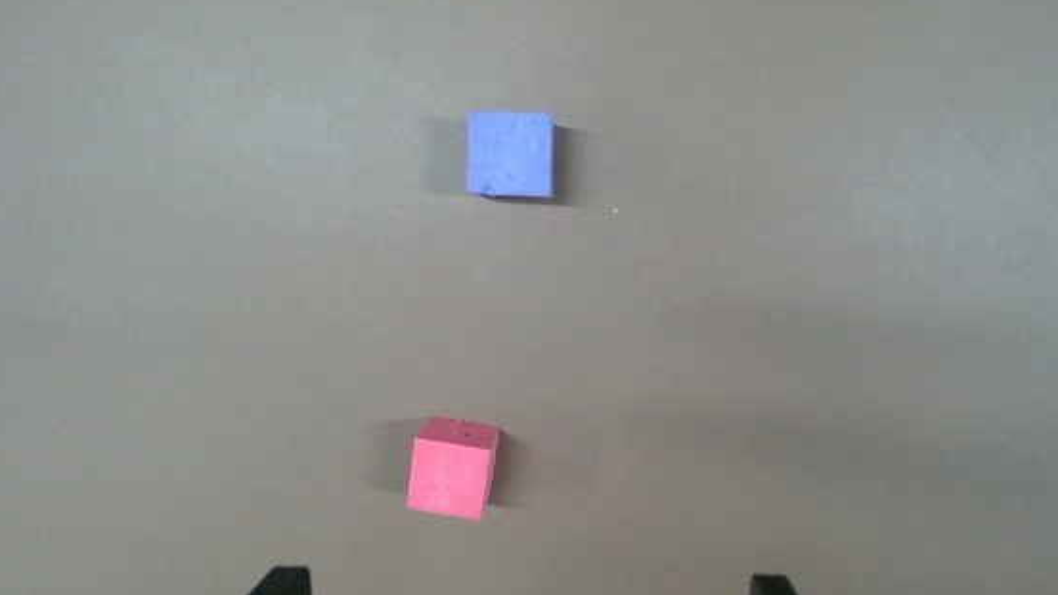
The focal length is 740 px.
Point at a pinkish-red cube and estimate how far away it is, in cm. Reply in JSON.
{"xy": [454, 469], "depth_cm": 58.0}
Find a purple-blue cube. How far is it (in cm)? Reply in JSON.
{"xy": [513, 157], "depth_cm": 54.1}
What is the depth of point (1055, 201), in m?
0.597
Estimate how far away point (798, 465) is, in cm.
63.5
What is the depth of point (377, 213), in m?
0.603
